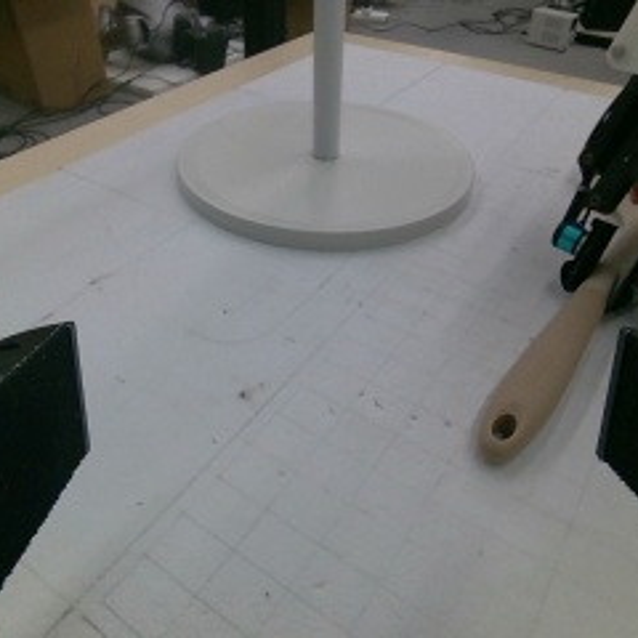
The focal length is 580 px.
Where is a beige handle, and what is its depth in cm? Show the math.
Position in the image: (525, 397)
Edge pixels: (527, 348), (570, 379)
Size in the image = sqrt((570 - 527)^2 + (379 - 348)^2) = 53 px
True size: about 2.2 cm
Depth = focal length * true size / size in the image = 580 * 2.2 / 53 = 24.1 cm
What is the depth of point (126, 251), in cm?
34.7
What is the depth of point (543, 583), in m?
0.199
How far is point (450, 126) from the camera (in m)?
0.491
